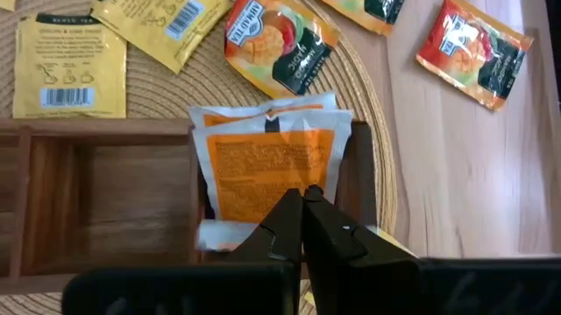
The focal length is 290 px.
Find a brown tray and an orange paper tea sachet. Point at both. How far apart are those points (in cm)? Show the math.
Brown tray: at (103, 191), depth ≈ 17.2 cm
Orange paper tea sachet: at (474, 51), depth ≈ 21.0 cm
Offset across the image ≈ 27.1 cm
Depth offset = 21.0 - 17.2 = 3.8 cm
Total distance = √(offset across the image² + depth offset²) = √(27.1² + 3.8²) = 27.4 cm
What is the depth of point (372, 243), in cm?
6.4
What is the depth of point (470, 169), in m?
0.203
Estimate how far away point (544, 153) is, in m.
0.210
